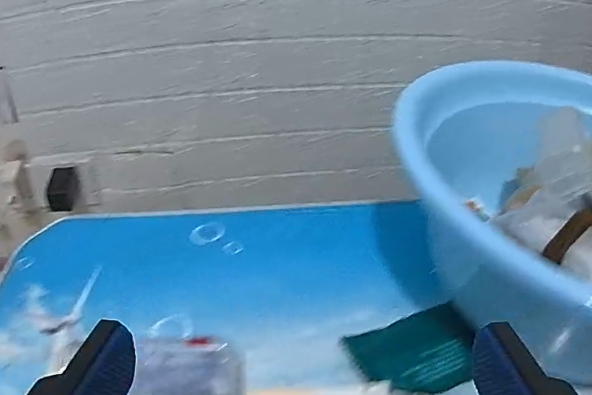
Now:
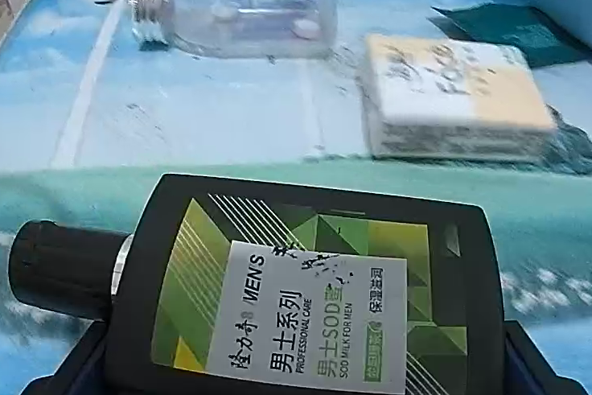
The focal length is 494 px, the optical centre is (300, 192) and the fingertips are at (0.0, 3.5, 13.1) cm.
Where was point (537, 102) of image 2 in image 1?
out of view
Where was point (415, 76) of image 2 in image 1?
out of view
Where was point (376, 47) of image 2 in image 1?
out of view
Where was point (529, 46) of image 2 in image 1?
[429, 377]
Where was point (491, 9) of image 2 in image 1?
[402, 327]
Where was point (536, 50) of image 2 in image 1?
[435, 380]
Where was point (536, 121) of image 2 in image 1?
out of view
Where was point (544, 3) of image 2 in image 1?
[461, 300]
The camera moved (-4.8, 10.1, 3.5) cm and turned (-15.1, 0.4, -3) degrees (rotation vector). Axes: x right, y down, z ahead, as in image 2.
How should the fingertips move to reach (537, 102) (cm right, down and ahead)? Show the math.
In image 1: out of view, so can't triangulate
Estimated depth ≈ 15.9 cm
Right of the camera ≈ 8.4 cm
Down from the camera ≈ -3.2 cm
Offset = (right, down, depth) - fingertips = (8.4, -3.2, 15.9) - (0.0, 3.5, 13.1) = (8.4, -6.7, 2.8) cm
Between the fingers? no
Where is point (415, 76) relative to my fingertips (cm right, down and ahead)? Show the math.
In image 1: out of view, so can't triangulate
Estimated depth ≈ 15.9 cm
Right of the camera ≈ 3.8 cm
Down from the camera ≈ -3.9 cm
Offset = (right, down, depth) - fingertips = (3.8, -3.9, 15.9) - (0.0, 3.5, 13.1) = (3.8, -7.4, 2.8) cm
Between the fingers? no
